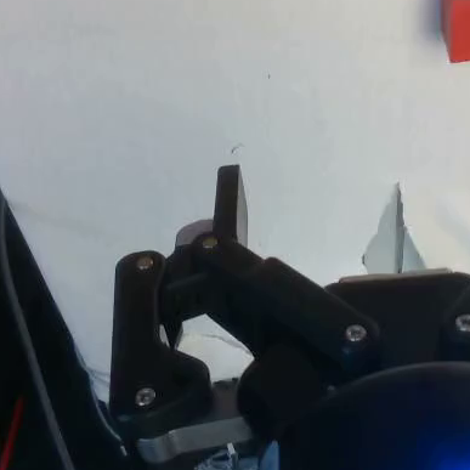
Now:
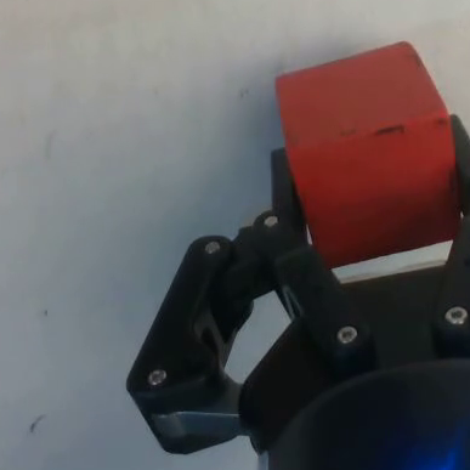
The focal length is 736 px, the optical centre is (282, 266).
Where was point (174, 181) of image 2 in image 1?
[369, 5]
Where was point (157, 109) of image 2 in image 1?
out of view
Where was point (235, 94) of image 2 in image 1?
out of view
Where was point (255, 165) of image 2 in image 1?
[417, 4]
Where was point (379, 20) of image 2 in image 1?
out of view
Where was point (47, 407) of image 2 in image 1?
[247, 137]
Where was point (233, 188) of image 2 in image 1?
[401, 16]
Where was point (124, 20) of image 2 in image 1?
out of view
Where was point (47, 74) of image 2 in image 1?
out of view
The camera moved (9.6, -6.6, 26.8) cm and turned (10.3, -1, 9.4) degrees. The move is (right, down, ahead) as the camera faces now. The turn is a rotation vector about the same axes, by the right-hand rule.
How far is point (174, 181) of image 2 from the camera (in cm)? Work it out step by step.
Same point in image 1: (369, 5)
Lens distortion: small
Corrected for the turn = (369, 5) rotated by (-10.3, 1, -9.4) degrees = (346, 135)
Disparity in x = 346 - 174 = 172 px
Pixels from centre = 346 - 282 = 64 px
Depth = (focal length · move right - pixels from centre · move ahead) / disparity = (736 · 9.6 - 64 · 26.8) / 172 = (7065.6 - 1715.2) / 172 = 5350.4 / 172 = 31.1 cm
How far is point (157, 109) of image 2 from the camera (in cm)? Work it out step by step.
Same point in image 1: out of view, so can't triangulate
Depth by eye ≈ 29.4 cm
